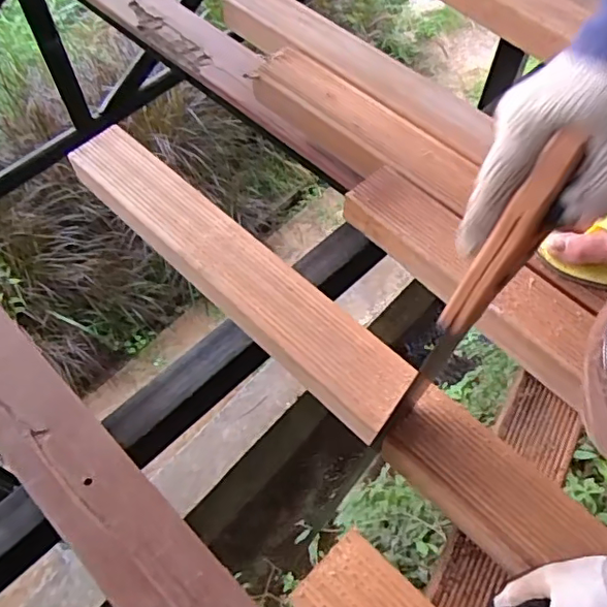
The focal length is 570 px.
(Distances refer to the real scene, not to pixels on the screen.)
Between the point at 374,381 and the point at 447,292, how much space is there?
127 mm

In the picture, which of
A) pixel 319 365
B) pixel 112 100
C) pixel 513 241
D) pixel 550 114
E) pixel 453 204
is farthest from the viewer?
pixel 112 100

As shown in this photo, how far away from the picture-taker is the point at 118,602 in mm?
496

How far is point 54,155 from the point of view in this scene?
5.412 ft

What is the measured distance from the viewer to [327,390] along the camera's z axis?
1.679 ft

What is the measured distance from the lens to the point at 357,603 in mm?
416

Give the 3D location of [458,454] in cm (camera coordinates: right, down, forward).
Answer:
(12.9, 12.6, 47.7)

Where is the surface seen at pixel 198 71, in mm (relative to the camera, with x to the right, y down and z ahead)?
(-160, -354, 881)

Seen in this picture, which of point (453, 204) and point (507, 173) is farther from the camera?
point (453, 204)

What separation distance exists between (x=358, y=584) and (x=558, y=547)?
154 millimetres

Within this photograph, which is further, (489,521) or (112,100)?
(112,100)

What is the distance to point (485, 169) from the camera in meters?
0.353

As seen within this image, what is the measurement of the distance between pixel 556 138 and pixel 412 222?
0.894ft

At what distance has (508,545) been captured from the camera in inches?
17.24

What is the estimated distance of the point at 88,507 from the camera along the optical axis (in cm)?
53.9

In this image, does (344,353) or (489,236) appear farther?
(344,353)

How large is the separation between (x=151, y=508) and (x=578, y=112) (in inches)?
18.83

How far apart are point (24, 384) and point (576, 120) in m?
0.575

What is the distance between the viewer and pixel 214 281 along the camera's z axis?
0.569m

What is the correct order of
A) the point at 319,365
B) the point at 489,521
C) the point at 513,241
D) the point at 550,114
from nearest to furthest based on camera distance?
the point at 550,114, the point at 513,241, the point at 489,521, the point at 319,365

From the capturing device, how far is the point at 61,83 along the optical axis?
151.8 cm

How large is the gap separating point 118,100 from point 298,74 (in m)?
1.120

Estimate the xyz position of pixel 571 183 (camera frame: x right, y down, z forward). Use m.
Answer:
(0.154, -0.069, 0.332)
